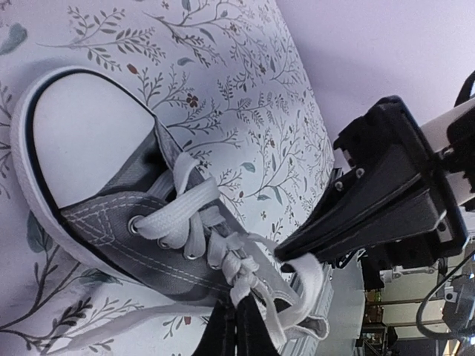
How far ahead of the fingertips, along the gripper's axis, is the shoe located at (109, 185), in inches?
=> 0.8
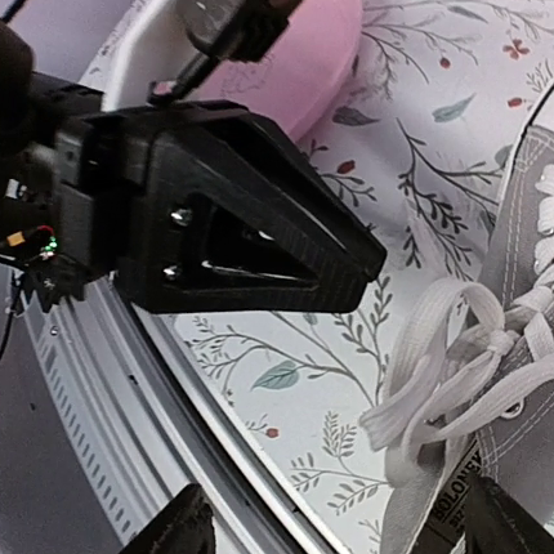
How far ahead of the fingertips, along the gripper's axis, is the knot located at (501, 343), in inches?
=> 1.7
